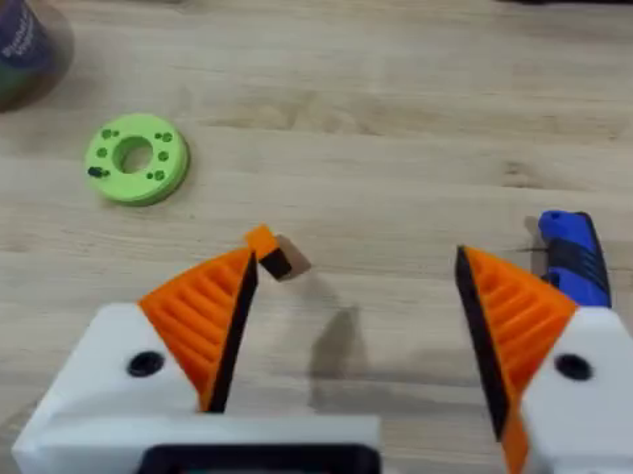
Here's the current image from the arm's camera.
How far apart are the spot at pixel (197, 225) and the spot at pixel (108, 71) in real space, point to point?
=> 20cm.
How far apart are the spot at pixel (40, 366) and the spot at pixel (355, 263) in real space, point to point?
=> 28cm.
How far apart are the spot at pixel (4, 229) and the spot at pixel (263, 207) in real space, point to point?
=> 24cm.
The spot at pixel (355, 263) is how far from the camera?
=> 43cm.
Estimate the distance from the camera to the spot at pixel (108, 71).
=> 50cm.
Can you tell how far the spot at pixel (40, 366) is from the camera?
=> 43cm.
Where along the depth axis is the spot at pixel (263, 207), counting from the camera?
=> 45cm.
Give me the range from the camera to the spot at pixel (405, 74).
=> 48cm.
